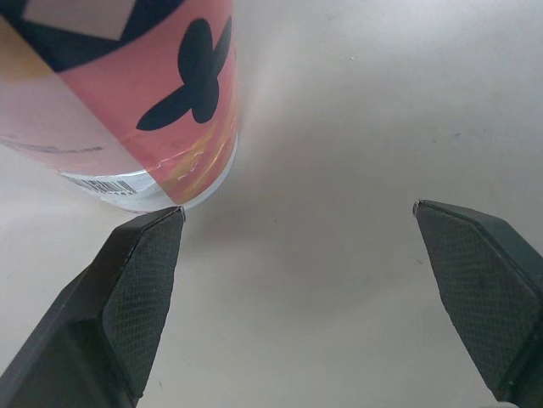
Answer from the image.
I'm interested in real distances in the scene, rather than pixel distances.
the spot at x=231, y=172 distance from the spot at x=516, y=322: 10.8 centimetres
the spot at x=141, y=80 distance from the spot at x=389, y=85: 13.1 centimetres
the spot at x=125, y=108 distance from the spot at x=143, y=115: 0.5 centimetres
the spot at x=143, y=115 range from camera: 7.1 centimetres
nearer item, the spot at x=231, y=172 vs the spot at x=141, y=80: the spot at x=141, y=80
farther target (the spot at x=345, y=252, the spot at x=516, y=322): the spot at x=345, y=252
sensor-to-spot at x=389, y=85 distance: 16.1 centimetres
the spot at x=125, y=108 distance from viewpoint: 6.7 centimetres
